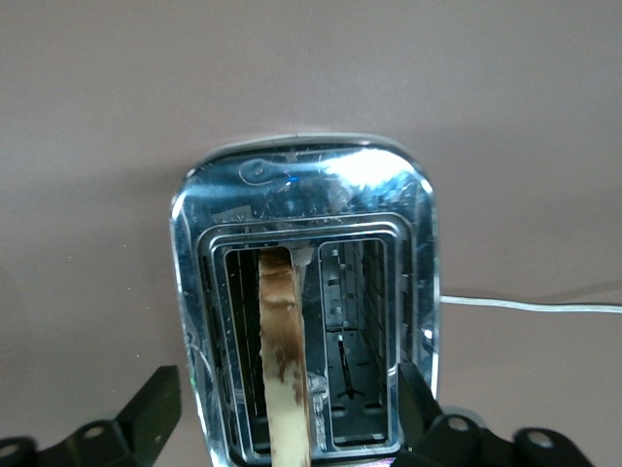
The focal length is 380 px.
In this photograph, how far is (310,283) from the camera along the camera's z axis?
0.219 meters

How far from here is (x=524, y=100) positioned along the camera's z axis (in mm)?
366

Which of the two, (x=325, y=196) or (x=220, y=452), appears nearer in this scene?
(x=325, y=196)

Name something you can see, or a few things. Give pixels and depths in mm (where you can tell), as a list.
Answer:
- white cord (525,305)
- toast (280,332): 172 mm

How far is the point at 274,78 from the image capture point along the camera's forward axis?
354 millimetres

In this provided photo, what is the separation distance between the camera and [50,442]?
446 millimetres

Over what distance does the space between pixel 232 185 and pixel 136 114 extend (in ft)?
0.729

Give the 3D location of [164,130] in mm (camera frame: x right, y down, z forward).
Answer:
(-144, -101, 363)

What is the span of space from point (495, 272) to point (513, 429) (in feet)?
0.700

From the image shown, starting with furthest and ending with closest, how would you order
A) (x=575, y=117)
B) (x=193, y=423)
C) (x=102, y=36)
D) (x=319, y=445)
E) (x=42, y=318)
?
(x=193, y=423), (x=42, y=318), (x=575, y=117), (x=102, y=36), (x=319, y=445)

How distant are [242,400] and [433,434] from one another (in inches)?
6.52

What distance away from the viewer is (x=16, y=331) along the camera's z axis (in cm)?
41.0

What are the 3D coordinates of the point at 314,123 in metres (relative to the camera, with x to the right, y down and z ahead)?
(0.001, -0.109, 0.365)

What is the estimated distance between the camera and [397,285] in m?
0.222

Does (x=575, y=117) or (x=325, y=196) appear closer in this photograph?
(x=325, y=196)

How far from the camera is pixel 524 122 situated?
371mm

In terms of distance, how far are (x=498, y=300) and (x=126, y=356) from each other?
42.2 centimetres

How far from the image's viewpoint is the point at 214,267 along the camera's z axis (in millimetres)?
211
